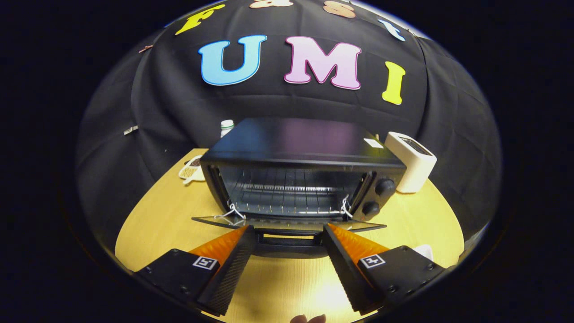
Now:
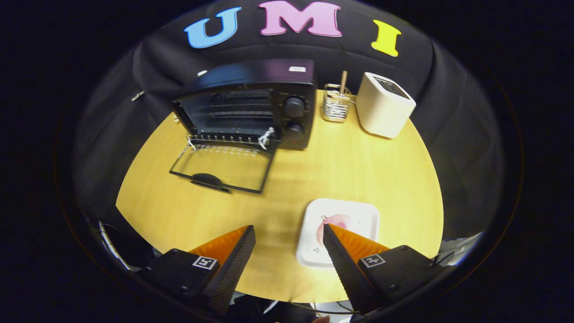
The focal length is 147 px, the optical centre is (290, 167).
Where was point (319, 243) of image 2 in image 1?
hidden
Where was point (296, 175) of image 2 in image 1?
hidden
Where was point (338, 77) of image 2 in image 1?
hidden
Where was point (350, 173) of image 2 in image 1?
[403, 232]
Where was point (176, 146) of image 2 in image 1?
[191, 217]
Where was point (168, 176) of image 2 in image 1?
hidden
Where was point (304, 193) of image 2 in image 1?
hidden
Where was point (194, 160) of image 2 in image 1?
hidden
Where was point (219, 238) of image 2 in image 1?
on the gripper
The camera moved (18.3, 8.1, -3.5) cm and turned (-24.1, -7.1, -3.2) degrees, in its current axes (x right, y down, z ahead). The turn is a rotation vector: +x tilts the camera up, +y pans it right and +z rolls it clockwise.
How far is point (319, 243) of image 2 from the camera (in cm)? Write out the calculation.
Same point in image 1: hidden, so can't triangulate
Depth ≈ 22.8 cm
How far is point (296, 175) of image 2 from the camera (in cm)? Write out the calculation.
Same point in image 1: hidden, so can't triangulate
Depth ≈ 32.0 cm
